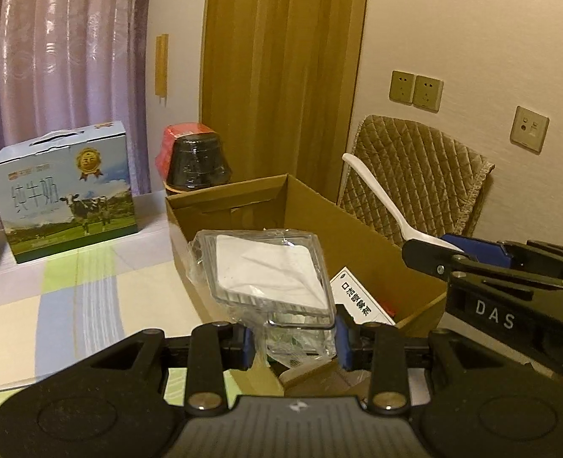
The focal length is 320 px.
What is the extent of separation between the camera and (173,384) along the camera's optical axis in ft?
1.05

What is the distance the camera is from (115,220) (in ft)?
1.77

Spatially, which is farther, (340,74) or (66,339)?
(340,74)

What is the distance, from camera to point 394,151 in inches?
31.67

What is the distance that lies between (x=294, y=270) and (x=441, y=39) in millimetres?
805

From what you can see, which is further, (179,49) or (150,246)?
(179,49)

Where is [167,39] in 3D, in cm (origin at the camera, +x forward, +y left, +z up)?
(84.9, 38.1, 61.7)

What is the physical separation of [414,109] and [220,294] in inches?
32.62

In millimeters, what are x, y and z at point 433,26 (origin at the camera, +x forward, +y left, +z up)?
(631, -390, 536)

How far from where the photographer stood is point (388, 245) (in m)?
0.37

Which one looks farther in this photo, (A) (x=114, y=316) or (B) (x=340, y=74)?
(B) (x=340, y=74)

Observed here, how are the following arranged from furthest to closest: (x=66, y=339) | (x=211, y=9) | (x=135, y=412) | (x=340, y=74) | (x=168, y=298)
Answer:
(x=340, y=74) > (x=211, y=9) > (x=168, y=298) > (x=66, y=339) > (x=135, y=412)

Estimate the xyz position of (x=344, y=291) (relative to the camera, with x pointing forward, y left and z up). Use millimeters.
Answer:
(354, -72, -72)

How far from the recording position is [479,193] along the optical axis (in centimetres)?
62.4

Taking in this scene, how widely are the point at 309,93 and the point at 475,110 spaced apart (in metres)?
0.46

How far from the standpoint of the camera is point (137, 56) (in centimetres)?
115.0

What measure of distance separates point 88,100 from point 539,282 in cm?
152.9

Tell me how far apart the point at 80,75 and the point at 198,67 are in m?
0.82

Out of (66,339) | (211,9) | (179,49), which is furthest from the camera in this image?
(179,49)

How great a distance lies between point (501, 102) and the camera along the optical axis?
1.819 feet

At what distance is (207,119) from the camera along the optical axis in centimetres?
72.1

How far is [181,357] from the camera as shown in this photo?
3.63 inches

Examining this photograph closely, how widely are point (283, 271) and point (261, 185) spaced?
14.48 inches
